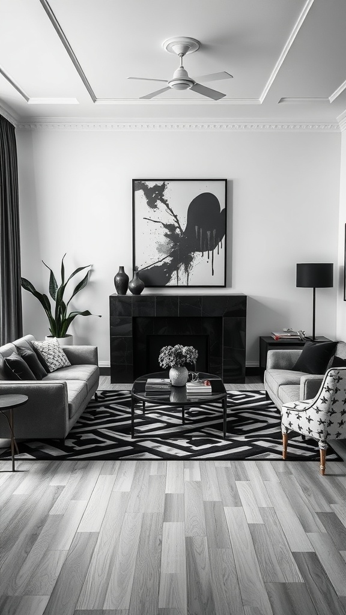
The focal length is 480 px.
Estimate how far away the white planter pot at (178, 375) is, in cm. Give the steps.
Endpoints: (178, 366), (178, 386)
Actual size ≈ 17.2 cm
Apparent size = 386 - 366 = 20 px
Distance = focal length × actual size / apparent size = 480 × 17.2 / 20 = 412.8 cm
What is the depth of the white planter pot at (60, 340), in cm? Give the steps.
Endpoints: (45, 339), (73, 338)
Actual size ≈ 33.5 cm
Apparent size = √((73 - 45)² + (339 - 338)²) = 28 px
Distance = focal length × actual size / apparent size = 480 × 33.5 / 28 = 574.3 cm
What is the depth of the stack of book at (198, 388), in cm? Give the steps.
Endpoints: (186, 388), (211, 388)
Actual size ≈ 21.4 cm
Apparent size = 211 - 186 = 25 px
Distance = focal length × actual size / apparent size = 480 × 21.4 / 25 = 410.9 cm
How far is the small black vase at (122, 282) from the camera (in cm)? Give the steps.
Endpoints: (121, 266), (121, 295)
Actual size ≈ 34.2 cm
Apparent size = 295 - 266 = 29 px
Distance = focal length × actual size / apparent size = 480 × 34.2 / 29 = 566.1 cm
